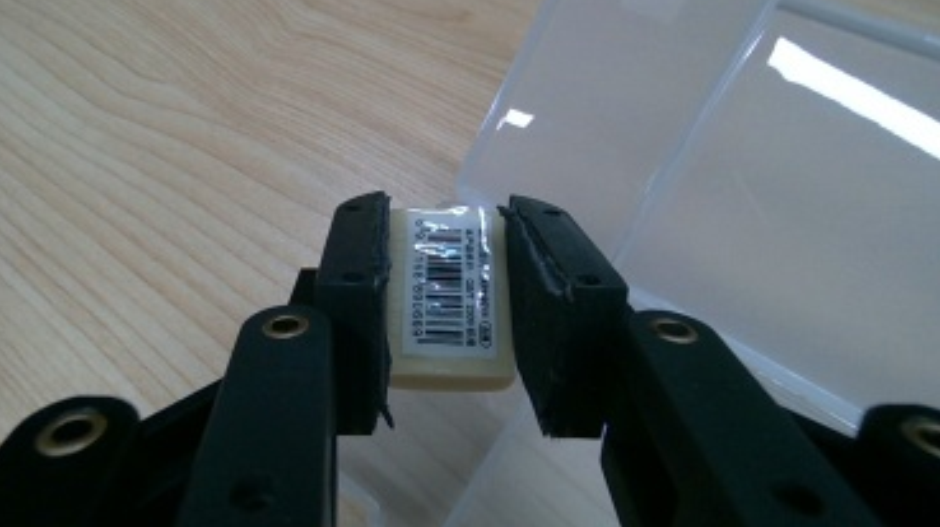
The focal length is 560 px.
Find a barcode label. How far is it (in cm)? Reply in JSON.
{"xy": [449, 332], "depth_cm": 9.2}
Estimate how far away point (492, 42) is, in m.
0.20
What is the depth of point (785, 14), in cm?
11.1
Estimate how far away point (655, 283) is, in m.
0.14
